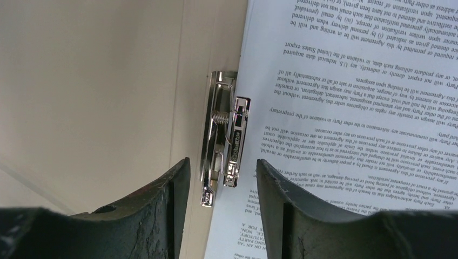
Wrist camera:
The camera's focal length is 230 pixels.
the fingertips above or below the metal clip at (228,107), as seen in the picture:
below
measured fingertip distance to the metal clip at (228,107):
1.6 inches
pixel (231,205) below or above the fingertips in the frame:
below
